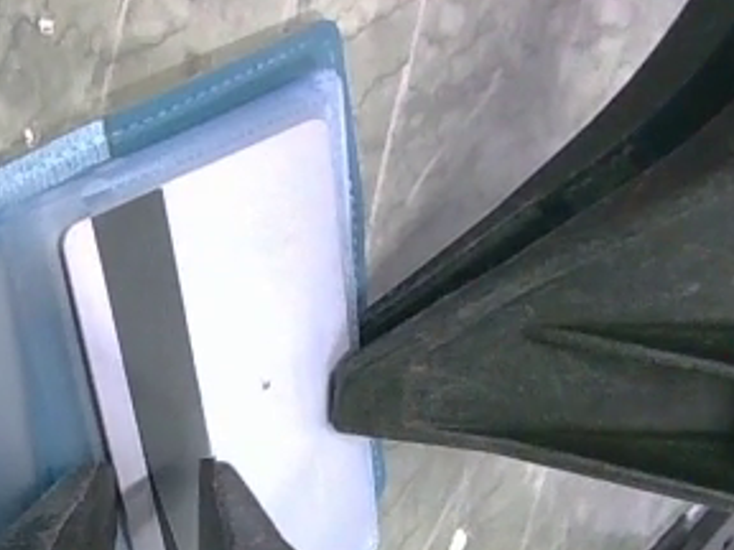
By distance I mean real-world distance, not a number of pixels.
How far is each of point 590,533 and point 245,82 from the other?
24.8 centimetres

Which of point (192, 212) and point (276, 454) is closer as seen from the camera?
point (192, 212)

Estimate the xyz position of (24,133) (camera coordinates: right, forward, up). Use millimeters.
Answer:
(-46, 131, 19)

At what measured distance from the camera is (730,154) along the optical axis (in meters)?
0.16

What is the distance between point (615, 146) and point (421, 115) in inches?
1.94

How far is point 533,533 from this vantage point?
31.3 cm

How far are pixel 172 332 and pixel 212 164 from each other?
0.083ft

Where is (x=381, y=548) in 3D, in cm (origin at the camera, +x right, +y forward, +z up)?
(0.3, 23.3, -6.4)

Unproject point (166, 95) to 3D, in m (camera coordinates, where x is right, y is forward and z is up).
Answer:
(-0.030, 0.152, 0.027)

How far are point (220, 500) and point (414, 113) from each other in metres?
0.11

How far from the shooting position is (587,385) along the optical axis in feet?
0.58

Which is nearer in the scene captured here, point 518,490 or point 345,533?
point 345,533

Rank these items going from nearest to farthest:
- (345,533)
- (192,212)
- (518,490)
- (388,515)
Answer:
(192,212) < (345,533) < (388,515) < (518,490)

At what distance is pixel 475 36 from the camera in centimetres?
23.1

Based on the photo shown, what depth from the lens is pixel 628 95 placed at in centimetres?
18.8

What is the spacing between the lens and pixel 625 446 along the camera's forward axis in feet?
0.59

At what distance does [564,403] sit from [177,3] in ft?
0.30

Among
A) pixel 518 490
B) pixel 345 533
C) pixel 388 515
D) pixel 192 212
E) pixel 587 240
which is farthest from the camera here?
pixel 518 490

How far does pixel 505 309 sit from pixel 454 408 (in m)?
0.02

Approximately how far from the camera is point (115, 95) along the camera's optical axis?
0.14m

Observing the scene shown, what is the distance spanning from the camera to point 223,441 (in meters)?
0.16

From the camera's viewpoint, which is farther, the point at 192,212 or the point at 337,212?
the point at 337,212

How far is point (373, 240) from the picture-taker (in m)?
0.21
